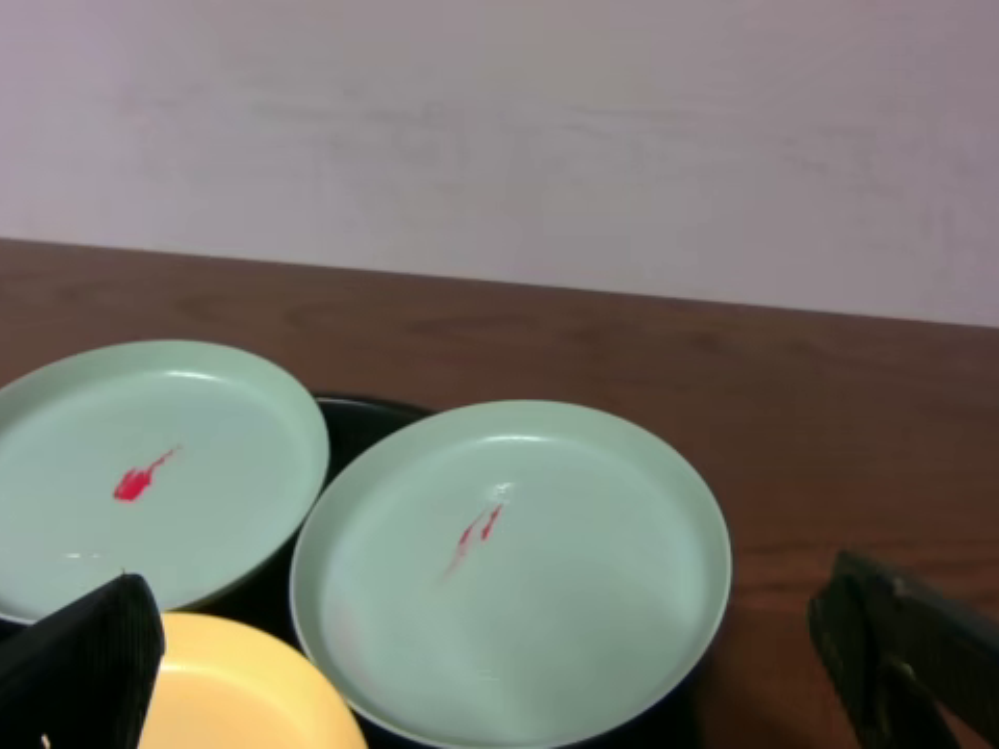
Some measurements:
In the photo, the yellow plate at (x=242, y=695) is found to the left of the gripper.
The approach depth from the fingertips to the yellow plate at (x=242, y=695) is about 11 centimeters.
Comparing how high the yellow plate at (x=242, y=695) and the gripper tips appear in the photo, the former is lower.
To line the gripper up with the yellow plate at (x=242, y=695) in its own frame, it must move 14 centimeters down.
